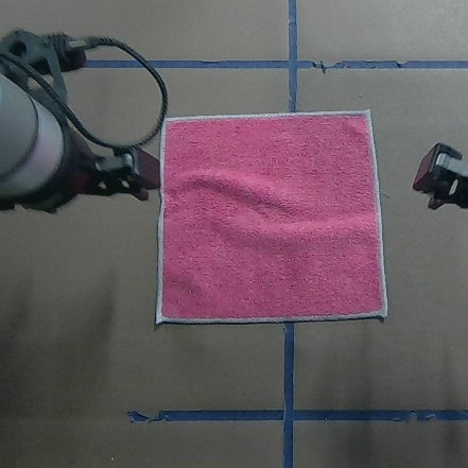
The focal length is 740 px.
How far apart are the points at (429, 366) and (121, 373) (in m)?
0.32
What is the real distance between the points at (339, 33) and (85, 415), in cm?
51.6
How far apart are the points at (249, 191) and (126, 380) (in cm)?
23.6
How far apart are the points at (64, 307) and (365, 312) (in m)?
0.32
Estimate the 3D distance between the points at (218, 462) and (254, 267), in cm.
19.8
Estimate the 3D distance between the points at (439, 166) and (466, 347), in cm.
29.8
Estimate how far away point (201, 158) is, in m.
0.85
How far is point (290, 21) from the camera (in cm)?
92.3
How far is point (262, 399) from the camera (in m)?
0.76
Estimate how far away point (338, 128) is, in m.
0.87
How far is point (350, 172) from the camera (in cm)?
84.8
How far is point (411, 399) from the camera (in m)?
0.76
